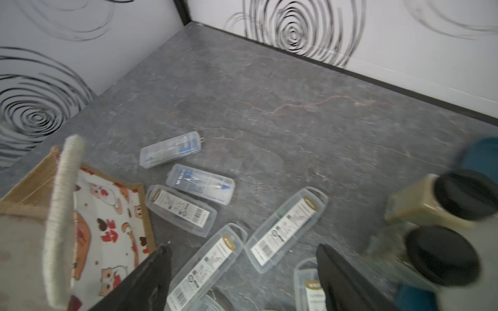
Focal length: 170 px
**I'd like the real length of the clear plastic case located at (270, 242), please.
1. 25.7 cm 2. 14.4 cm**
2

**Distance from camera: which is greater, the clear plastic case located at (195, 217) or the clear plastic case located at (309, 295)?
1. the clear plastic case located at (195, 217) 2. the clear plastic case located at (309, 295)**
1

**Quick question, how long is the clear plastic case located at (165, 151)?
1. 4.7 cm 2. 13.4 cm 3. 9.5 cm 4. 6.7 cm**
2

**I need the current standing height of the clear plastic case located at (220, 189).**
1.8 cm

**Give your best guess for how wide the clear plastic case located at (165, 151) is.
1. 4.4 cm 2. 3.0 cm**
1

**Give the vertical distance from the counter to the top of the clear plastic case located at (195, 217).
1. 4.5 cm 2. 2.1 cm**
2

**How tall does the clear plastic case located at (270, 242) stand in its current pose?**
1.9 cm

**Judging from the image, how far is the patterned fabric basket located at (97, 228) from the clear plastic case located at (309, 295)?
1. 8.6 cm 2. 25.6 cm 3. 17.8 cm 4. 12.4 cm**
2

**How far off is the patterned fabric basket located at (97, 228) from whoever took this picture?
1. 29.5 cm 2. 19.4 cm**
2

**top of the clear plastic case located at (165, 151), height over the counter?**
1.9 cm

